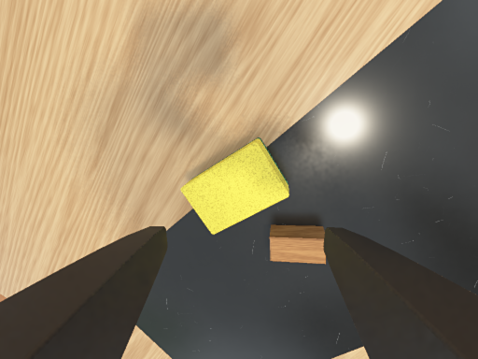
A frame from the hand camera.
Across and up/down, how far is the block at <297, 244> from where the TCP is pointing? 5.3 centimeters to the right and 6.7 centimeters down.
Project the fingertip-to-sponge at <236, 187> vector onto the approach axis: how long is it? Around 10.4 centimeters.
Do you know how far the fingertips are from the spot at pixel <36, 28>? Around 30.7 centimeters.
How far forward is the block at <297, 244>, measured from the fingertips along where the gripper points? Around 10.1 centimeters.
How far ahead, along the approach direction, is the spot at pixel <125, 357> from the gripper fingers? Around 18.0 centimeters.
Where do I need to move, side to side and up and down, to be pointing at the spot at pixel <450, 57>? 16.4 centimeters to the right and 10.3 centimeters up.
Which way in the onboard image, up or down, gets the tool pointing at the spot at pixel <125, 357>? Down.
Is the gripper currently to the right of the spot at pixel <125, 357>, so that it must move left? Yes.
